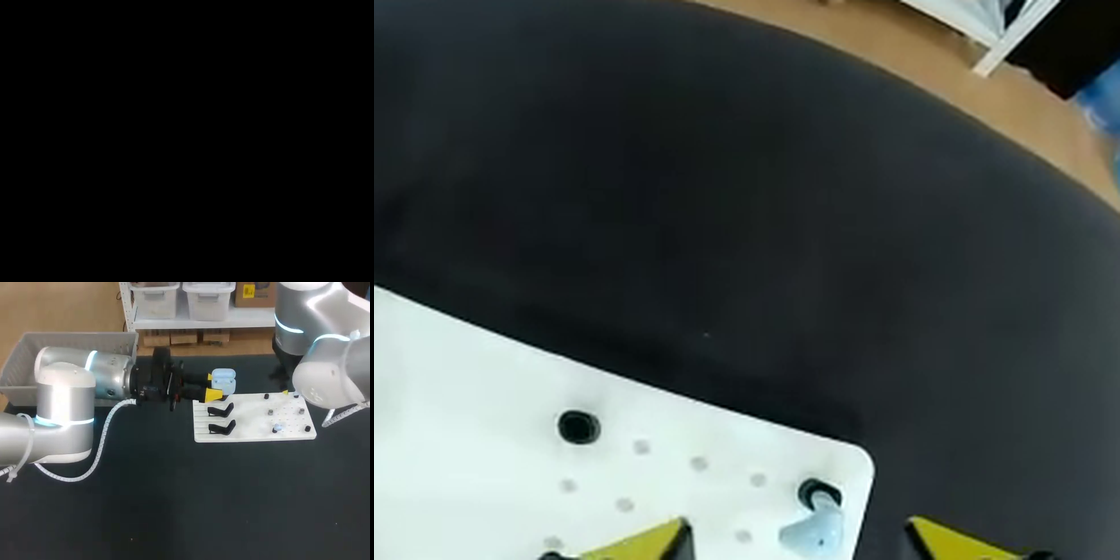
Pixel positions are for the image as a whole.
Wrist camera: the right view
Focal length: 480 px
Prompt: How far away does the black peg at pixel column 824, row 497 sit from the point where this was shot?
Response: 13.2 cm

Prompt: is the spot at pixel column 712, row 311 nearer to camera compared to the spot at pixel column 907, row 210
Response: yes

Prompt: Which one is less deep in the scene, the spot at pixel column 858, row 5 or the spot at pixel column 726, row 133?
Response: the spot at pixel column 726, row 133

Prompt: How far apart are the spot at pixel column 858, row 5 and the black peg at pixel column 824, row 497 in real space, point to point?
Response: 155.7 cm

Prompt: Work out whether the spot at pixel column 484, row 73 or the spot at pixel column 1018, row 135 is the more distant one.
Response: the spot at pixel column 1018, row 135

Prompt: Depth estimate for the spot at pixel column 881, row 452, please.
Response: 16.0 cm

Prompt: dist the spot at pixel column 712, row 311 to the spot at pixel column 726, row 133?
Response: 7.6 cm

